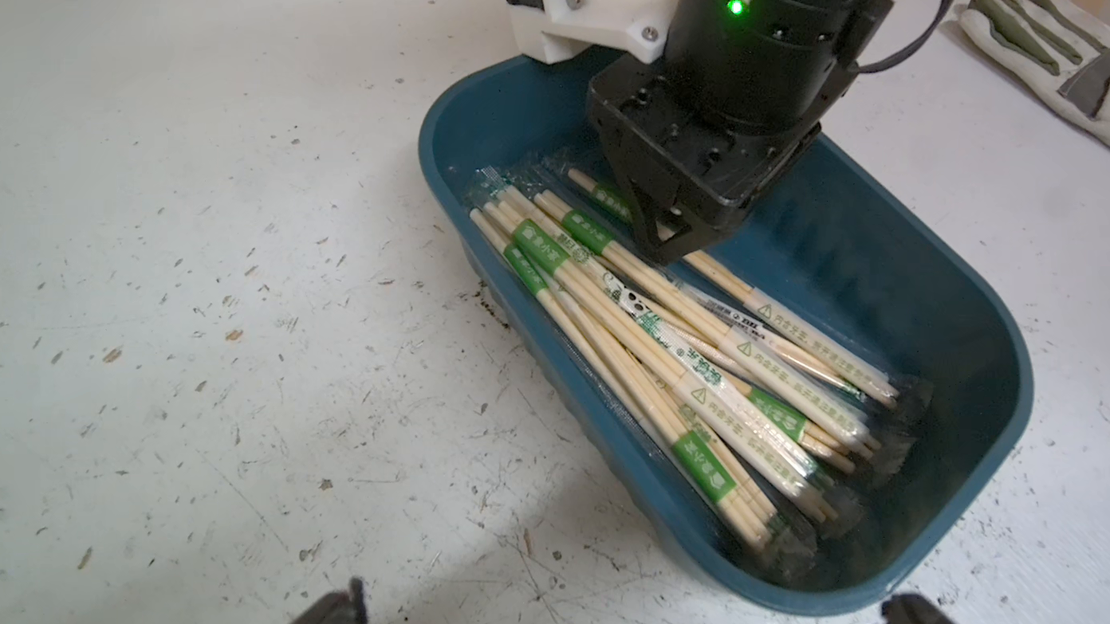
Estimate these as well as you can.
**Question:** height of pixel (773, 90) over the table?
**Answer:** around 11.8 centimeters

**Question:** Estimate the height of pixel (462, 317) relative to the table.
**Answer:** around 0.0 centimeters

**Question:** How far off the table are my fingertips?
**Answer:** around 11.8 centimeters

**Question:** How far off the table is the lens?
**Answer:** around 22.4 centimeters

